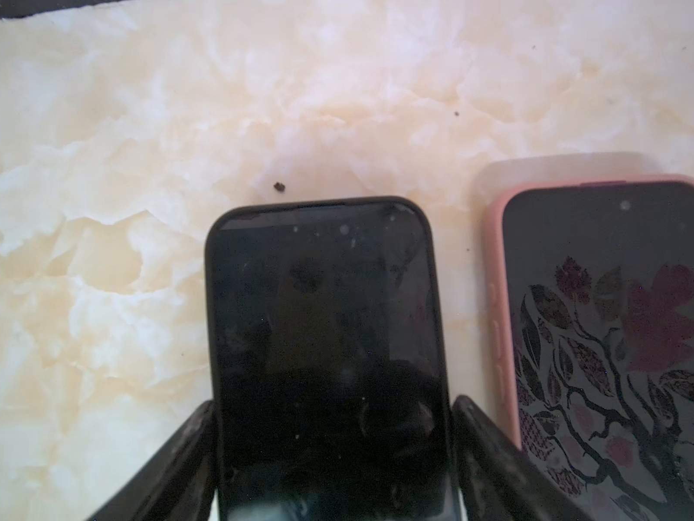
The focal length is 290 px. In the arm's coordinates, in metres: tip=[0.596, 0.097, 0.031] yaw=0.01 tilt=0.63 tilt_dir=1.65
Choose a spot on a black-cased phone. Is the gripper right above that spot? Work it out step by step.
Black-cased phone: pixel (323, 315)
Going straight down, the gripper lands at: (332, 413)
Gap right in the picture ≈ -0.003 m
Gap up in the picture ≈ 0.030 m
Picture right, in the arm's axes = (cos(yaw), sin(yaw)) = (cos(0.01), sin(0.01)) = (1.000, 0.010)
Picture up, in the arm's axes = (-sin(yaw), cos(yaw)) = (-0.010, 1.000)
Move = gap right · picture right + gap up · picture up = -0.003 · (1.000, 0.010) + 0.030 · (-0.010, 1.000) = (-0.003, 0.030) m
Target = tip + move = (0.596, 0.097) + (-0.003, 0.030) = (0.593, 0.127) m
Length of the move = √((-0.003)² + 0.030²) = 0.030 m
Lined up (within 0.02 m)? 0.030 ≥ 0.02, so no
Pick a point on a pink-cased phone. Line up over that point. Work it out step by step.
Pink-cased phone: pixel (621, 338)
Going straight down, the gripper lands at: (332, 413)
Gap right in the picture ≈ 0.094 m
Gap up in the picture ≈ 0.022 m
Picture right, in the arm's axes = (cos(yaw), sin(yaw)) = (cos(0.01), sin(0.01)) = (1.000, 0.010)
Picture up, in the arm's axes = (-sin(yaw), cos(yaw)) = (-0.010, 1.000)
Move = gap right · picture right + gap up · picture up = 0.094 · (1.000, 0.010) + 0.022 · (-0.010, 1.000) = (0.094, 0.023) m
Target = tip + move = (0.596, 0.097) + (0.094, 0.023) = (0.690, 0.120) m
Length of the move = √(0.094² + 0.023²) = 0.097 m
Lined up to begin with (within 0.02 m)? 0.097 ≥ 0.02, so no
